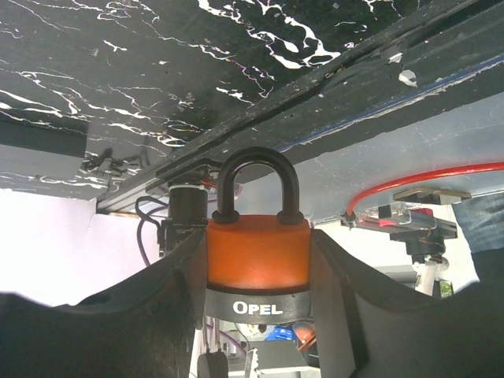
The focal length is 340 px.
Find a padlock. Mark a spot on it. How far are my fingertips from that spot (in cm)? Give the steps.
Where the fingertips would meet: at (260, 236), depth ≈ 14.9 cm
Padlock: at (258, 244), depth ≈ 13.2 cm
Forward = object depth − fingertip depth = 13.2 − 14.9 = -1.7 cm
Right of the fingertips ≈ -0.1 cm
Down from the fingertips ≈ 0.1 cm
Straight-line distance = √(forward² + right² + down²) = √((-1.7)² + (-0.1)² + 0.1²) = 1.7 cm
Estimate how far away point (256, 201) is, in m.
0.711
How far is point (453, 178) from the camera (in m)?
0.584
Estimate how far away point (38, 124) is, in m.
0.358
